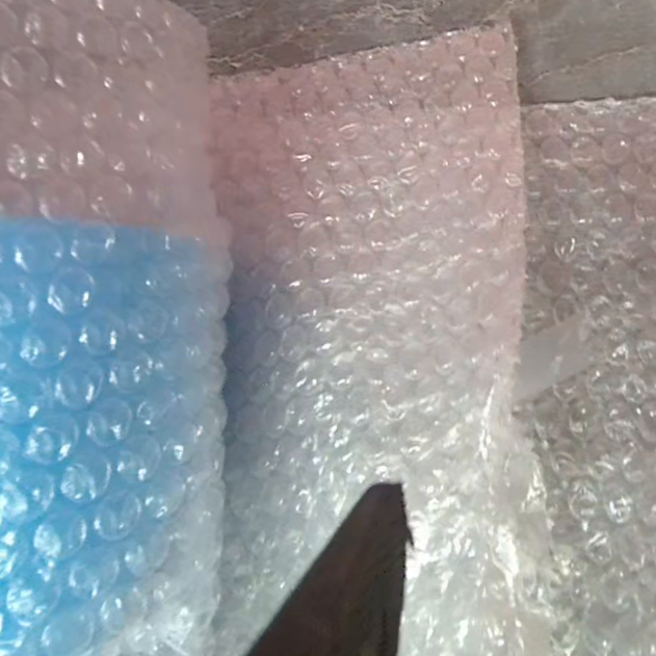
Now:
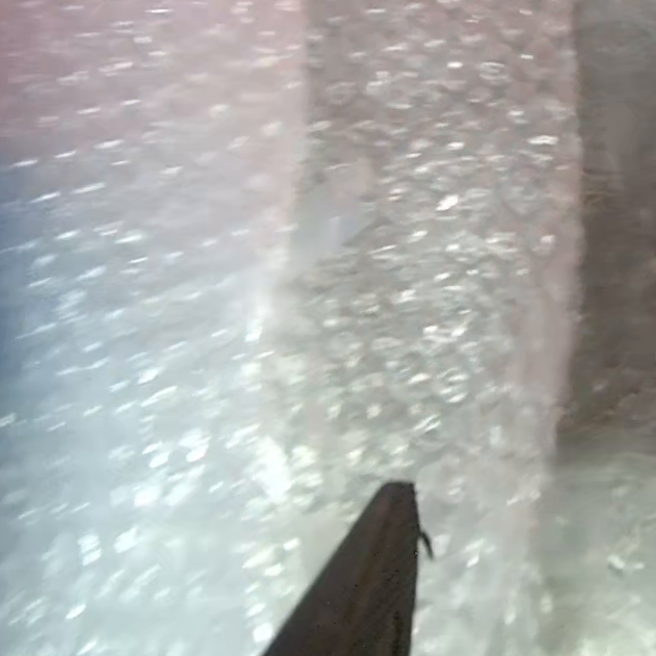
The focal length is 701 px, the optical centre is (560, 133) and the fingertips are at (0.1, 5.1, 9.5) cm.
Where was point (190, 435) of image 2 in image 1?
[416, 528]
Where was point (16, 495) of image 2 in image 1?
[271, 565]
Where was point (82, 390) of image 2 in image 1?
[330, 477]
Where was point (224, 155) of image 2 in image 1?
[458, 295]
